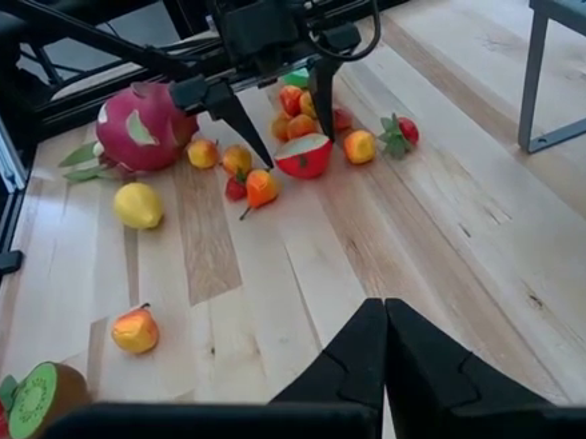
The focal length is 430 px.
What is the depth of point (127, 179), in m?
0.499
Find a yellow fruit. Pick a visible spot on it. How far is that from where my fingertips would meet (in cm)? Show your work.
Where the fingertips would meet: pixel (385, 315), depth ≈ 10.9 cm
Yellow fruit: pixel (136, 199), depth ≈ 40.8 cm
Forward = object depth - fingertip depth = 40.8 - 10.9 = 29.9 cm
Right of the fingertips ≈ -20.7 cm
Down from the fingertips ≈ -5.9 cm
Straight-line distance = √(forward² + right² + down²) = √(29.9² + (-20.7)² + (-5.9)²) = 36.8 cm
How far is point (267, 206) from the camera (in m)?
0.416
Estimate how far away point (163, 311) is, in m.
0.356
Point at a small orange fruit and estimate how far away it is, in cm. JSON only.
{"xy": [299, 127], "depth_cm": 45.3}
